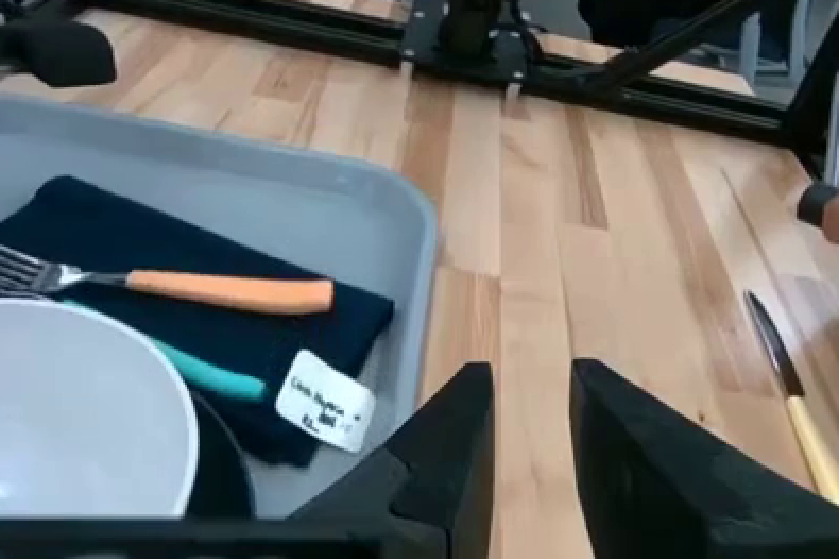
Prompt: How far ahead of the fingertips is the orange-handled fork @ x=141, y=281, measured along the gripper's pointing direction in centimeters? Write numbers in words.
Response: twenty-five centimetres

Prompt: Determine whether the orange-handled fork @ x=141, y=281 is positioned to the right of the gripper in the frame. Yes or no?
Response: no

